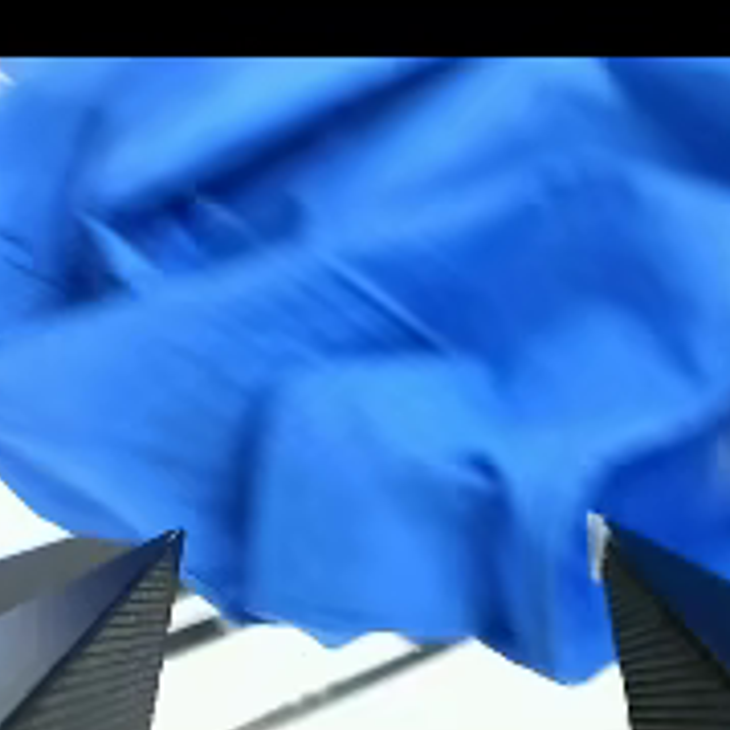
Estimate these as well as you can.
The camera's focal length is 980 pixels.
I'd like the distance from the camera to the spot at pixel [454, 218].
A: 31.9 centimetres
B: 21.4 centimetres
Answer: A
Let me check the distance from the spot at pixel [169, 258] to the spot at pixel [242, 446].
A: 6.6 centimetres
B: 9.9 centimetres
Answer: A
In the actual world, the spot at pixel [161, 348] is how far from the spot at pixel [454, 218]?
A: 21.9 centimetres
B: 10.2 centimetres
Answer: B
